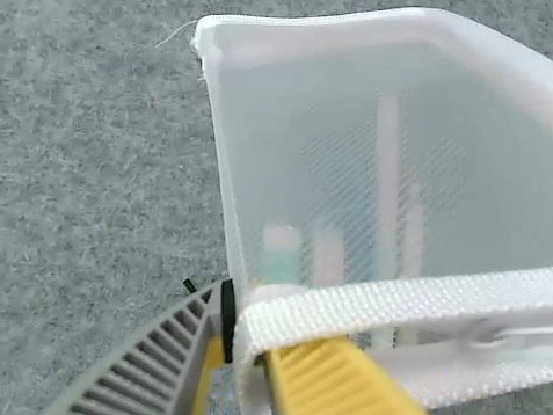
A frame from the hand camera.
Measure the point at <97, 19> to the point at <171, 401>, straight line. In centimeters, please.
Roughly 21.6 cm.

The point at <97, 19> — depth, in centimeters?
Roughly 25.2 cm.

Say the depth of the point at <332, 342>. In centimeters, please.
Roughly 10.5 cm.

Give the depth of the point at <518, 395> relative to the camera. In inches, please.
Roughly 11.0 in.

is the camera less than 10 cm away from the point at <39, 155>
Nope.

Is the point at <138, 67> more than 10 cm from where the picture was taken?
Yep.

